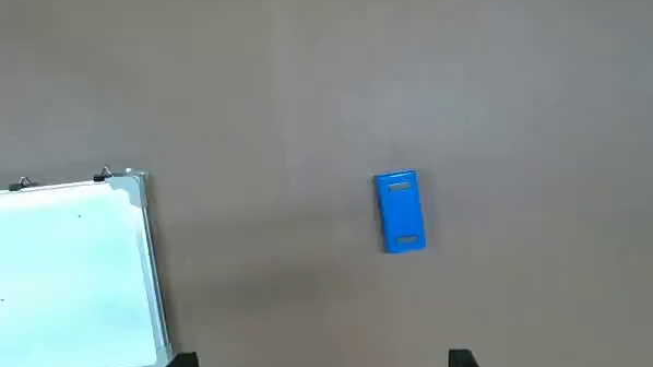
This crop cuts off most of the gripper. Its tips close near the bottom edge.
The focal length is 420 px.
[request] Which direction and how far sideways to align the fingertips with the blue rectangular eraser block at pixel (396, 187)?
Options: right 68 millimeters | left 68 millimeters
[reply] right 68 millimeters
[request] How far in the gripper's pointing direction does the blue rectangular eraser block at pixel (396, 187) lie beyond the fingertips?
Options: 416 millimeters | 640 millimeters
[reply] 416 millimeters
